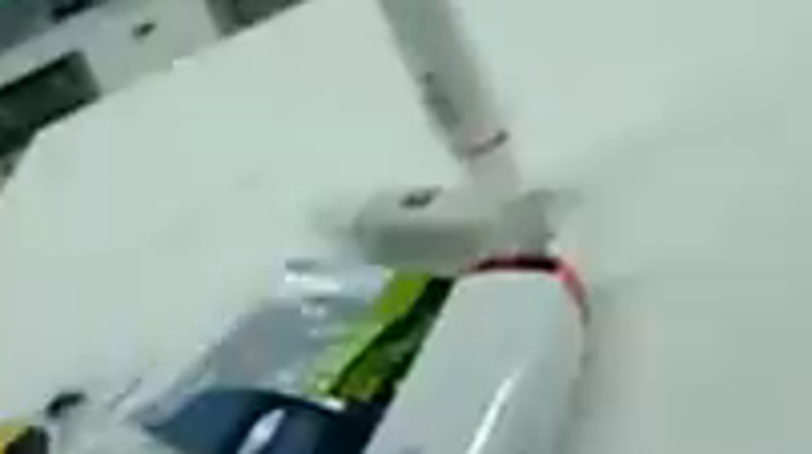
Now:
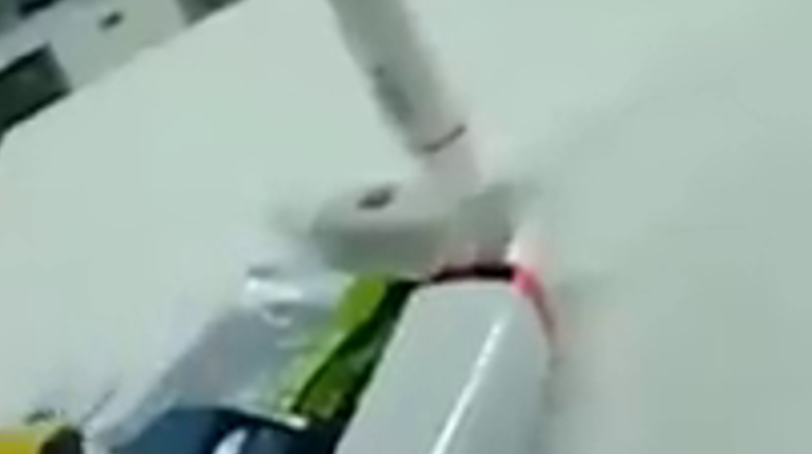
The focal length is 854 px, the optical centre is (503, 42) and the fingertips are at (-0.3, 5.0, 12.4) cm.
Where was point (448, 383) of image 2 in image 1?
[492, 367]
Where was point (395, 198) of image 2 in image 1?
[437, 199]
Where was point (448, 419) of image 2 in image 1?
[493, 398]
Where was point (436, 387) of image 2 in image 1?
[480, 370]
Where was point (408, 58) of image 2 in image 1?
[457, 66]
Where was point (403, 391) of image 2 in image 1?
[444, 376]
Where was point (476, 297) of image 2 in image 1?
[519, 286]
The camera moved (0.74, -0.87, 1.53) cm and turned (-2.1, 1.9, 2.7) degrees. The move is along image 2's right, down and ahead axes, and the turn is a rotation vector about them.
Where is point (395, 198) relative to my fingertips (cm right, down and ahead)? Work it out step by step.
Match in image 1: (437, 199)
Lens distortion: small
Corrected for the turn = (437, 199) rotated by (2.1, -1.9, -2.7) degrees = (416, 171)
Parallax in y = 171 - 198 = -27 px
Pixels from centre = 171 - 42 = 129 px
Depth = (focal length * move down - pixels from centre * move ahead) / parallax = (854 * (-0.87) - 129 * 1.53) / (-27) = (-742.98 - 197.37) / (-27) = -940.35 / (-27) = 34.8 cm
Right of the camera = (x - centre x) * depth / focal length = (395 - 503) * 34.8 / 854 = -4.4 cm
Down from the camera = (y - centre y) * depth / focal length = (198 - 42) * 34.8 / 854 = 6.4 cm
From the fingertips = (right, down, depth) - fingertips = (-4.4, 6.4, 34.8) - (-0.3, 5.0, 12.4) = (-4.1, 1.4, 22.4) cm
Between the fingers? no
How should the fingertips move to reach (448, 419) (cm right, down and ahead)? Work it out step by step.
Match in image 1: (493, 398)
Lens distortion: too large to triangulate
Depth ≈ 19.7 cm
Right of the camera ≈ -1.4 cm
Down from the camera ≈ 9.4 cm
From the fingertips = (right, down, depth) - fingertips = (-1.4, 9.4, 19.7) - (-0.3, 5.0, 12.4) = (-1.1, 4.4, 7.3) cm
Between the fingers? no
